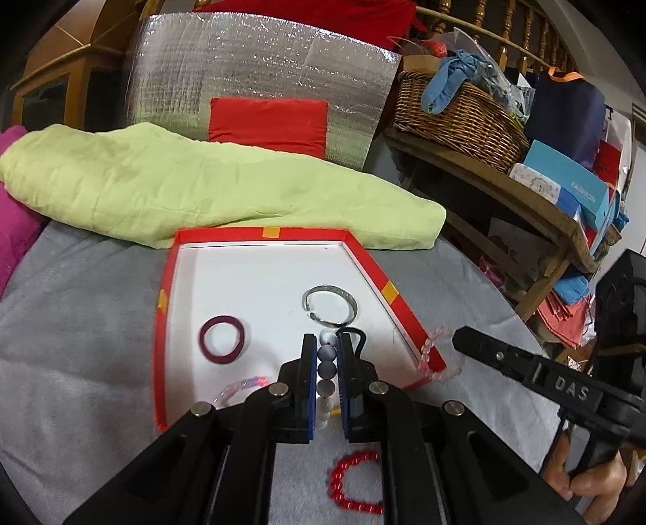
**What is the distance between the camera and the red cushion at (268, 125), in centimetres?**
approx. 69.0 cm

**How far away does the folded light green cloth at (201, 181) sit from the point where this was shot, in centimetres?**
approx. 31.1 cm

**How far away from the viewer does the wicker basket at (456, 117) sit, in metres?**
approx. 0.510 m

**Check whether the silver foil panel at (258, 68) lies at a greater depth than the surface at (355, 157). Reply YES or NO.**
NO

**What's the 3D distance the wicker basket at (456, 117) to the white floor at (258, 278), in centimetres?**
approx. 66.9 cm

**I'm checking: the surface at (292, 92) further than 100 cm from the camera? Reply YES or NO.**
NO

